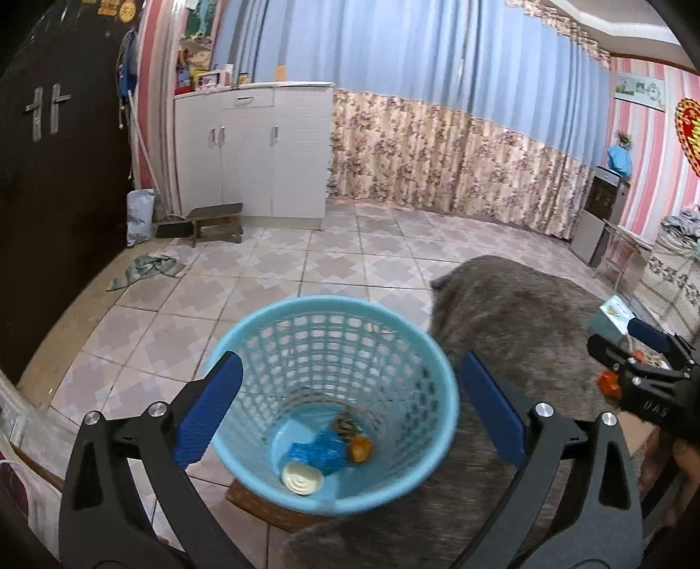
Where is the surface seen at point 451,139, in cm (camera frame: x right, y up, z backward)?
(84.7, 114.9, -191.1)

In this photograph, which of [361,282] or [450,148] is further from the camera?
[450,148]

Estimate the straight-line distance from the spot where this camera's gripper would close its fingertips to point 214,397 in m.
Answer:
0.069

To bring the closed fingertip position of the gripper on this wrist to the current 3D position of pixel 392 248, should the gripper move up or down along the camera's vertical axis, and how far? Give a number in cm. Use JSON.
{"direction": "up", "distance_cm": 21.7}

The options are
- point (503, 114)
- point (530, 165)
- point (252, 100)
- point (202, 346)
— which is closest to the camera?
point (202, 346)

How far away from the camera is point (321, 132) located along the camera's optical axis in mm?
1372

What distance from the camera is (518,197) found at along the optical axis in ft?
7.222

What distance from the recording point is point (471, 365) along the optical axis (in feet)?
0.322

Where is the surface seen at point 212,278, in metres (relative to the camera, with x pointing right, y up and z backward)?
(-0.650, 0.000, -1.178)

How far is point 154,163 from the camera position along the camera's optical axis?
1255 millimetres

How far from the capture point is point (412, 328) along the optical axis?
0.309 meters

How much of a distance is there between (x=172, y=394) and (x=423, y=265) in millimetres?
1356

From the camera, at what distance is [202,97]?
1.148 m

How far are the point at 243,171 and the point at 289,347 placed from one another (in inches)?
56.24

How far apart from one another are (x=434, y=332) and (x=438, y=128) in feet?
6.563

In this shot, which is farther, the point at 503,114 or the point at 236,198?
the point at 503,114

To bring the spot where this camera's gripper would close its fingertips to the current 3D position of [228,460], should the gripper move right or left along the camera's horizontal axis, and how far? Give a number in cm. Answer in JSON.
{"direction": "left", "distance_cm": 9.2}

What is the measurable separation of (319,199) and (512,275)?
137.1 centimetres

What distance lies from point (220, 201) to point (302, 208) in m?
0.543

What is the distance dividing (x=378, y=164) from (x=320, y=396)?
201.3 centimetres

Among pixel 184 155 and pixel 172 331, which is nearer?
pixel 172 331

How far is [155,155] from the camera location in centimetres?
123.2

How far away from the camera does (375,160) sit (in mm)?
2044

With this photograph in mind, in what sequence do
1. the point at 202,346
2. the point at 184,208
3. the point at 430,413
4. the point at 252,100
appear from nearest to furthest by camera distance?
1. the point at 430,413
2. the point at 202,346
3. the point at 252,100
4. the point at 184,208

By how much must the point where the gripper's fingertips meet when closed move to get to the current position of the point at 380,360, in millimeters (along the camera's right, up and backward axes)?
(43, -77, -224)

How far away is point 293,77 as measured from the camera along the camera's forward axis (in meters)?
1.511

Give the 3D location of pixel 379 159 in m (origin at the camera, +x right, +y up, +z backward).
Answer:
(0.250, 0.969, -2.039)
